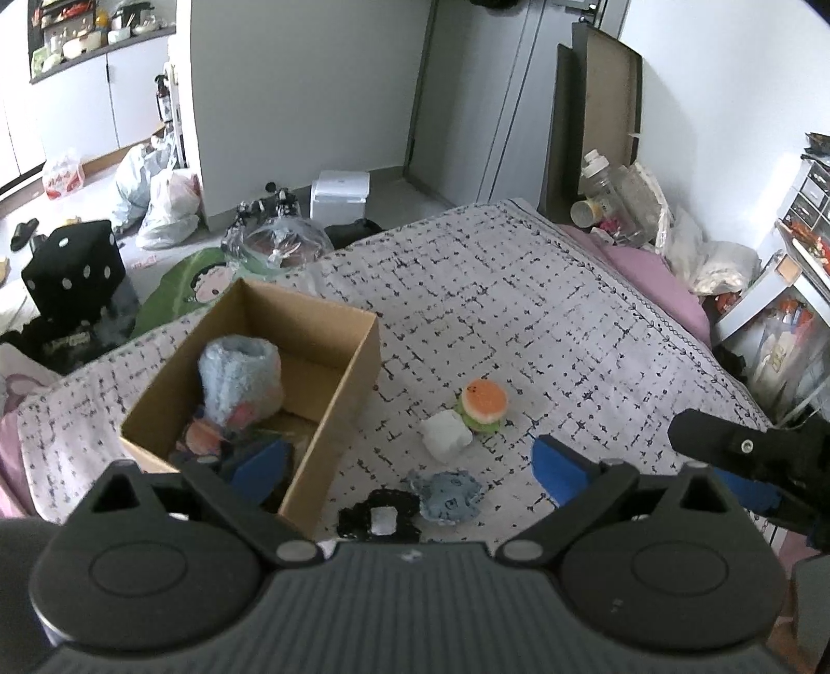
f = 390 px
the white soft cube at x=445, y=434 width, estimated (millimetres)	42
farther object (the black dice-pattern cube at x=82, y=281 | the white soft cube at x=445, y=434)	black dice-pattern cube
sensor-to-cardboard box distance (millimetres)	375
the patterned bedspread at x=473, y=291 depth value (millimetres)	515
